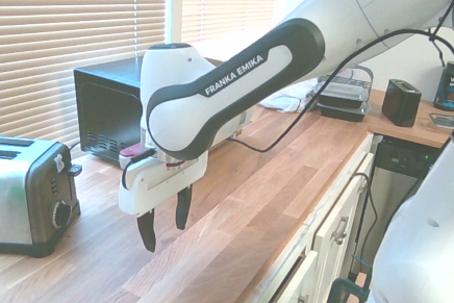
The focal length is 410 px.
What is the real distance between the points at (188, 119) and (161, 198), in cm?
22.5
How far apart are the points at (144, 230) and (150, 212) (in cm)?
4.3
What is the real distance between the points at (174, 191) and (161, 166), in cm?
6.9
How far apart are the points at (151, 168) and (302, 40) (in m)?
0.32
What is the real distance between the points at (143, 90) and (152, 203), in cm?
18.0
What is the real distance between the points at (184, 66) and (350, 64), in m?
0.24
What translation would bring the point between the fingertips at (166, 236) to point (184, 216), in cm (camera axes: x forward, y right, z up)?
1.8, 3.1, 3.7
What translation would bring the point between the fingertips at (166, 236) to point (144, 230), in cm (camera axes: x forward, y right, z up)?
-6.2, -2.3, 2.1
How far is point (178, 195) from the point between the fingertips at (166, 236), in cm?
8.0
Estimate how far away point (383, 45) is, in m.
0.48
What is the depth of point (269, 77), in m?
0.47
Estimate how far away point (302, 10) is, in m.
0.47
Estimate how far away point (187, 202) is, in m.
0.78
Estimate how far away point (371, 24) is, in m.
0.45
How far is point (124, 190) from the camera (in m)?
0.63
